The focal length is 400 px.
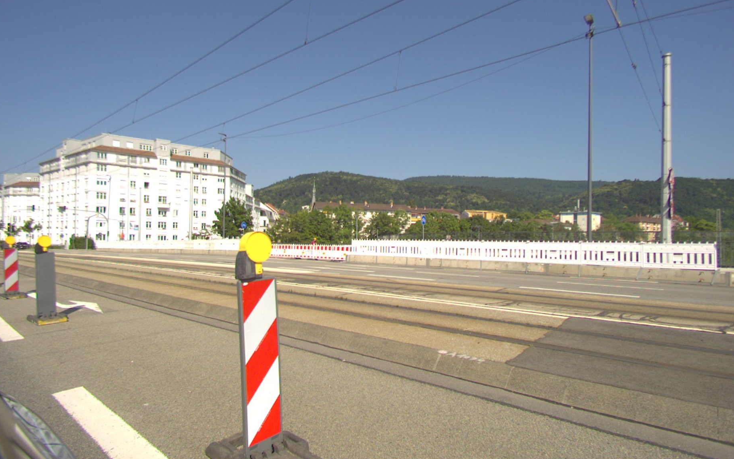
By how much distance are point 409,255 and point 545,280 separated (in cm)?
872

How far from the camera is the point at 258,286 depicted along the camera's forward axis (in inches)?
405

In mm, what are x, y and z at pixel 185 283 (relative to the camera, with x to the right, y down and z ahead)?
(-5087, 1480, 11024)

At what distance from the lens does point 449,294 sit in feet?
29.2

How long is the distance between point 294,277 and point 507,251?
10909 mm

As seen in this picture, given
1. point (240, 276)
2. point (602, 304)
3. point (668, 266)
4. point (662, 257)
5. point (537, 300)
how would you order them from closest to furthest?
point (602, 304) → point (537, 300) → point (240, 276) → point (668, 266) → point (662, 257)

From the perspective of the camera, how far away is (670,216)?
18237 mm

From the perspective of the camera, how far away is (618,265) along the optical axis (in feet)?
53.5

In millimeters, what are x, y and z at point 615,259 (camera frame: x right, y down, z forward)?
(9950, 1174, 16371)

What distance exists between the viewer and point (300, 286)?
10.1m

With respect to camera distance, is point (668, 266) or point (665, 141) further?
point (665, 141)

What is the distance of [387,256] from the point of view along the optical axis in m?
23.5

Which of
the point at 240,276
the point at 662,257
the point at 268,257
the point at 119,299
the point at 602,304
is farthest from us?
the point at 268,257

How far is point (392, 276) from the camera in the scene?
50.7ft

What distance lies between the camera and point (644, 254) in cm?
1579

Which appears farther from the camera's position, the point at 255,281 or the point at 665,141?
the point at 665,141

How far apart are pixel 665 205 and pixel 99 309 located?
2163cm

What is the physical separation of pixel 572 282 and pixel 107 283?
15.1m

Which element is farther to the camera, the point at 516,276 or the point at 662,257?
the point at 662,257

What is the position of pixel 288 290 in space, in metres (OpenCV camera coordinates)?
(-1.88, 1.41, 9.43)

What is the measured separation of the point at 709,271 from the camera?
14428 millimetres

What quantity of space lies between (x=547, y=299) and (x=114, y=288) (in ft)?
34.2

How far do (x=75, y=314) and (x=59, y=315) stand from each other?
0.61 m
